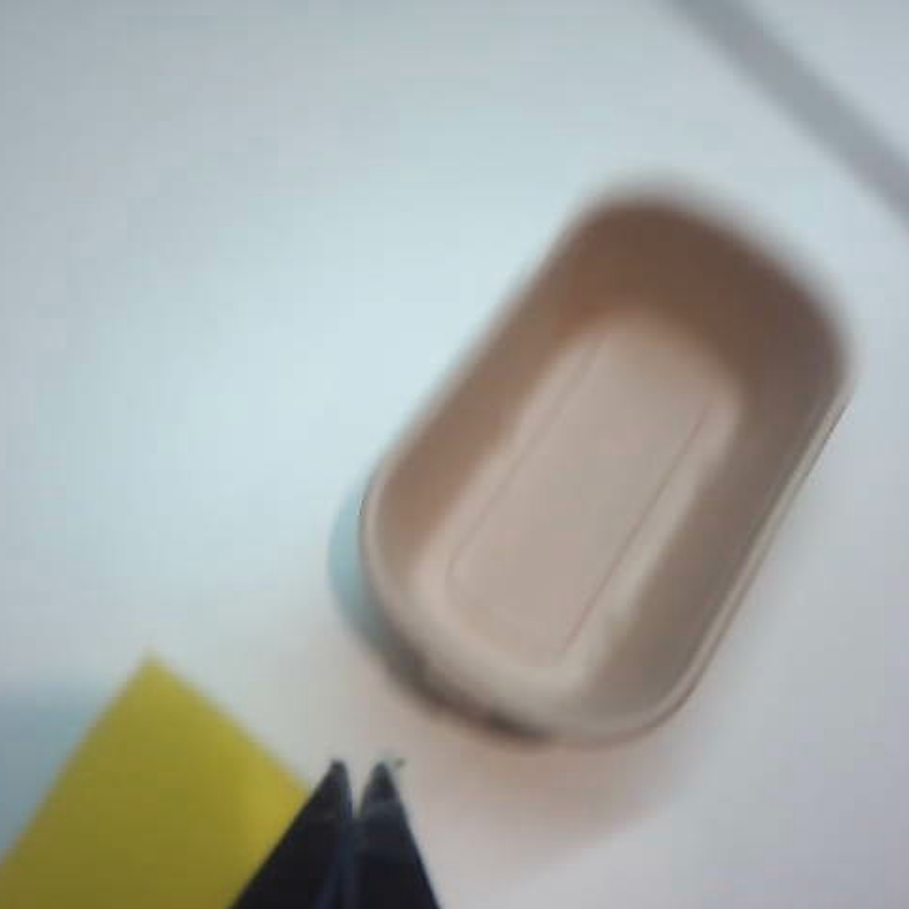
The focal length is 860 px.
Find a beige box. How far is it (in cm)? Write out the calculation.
Location: (612, 464)
Opposite edges: (463, 715), (722, 226)
Size in pixels = √((722 - 463)² + (715 - 226)²) = 553 px
Physical size ≈ 19.8 cm
Distance = focal length × physical size / size in pixels = 860 × 19.8 / 553 = 30.8 cm
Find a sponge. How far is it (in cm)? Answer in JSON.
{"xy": [139, 813], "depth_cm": 23.7}
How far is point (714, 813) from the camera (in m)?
0.291
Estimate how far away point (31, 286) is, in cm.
32.0
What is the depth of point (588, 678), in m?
0.297
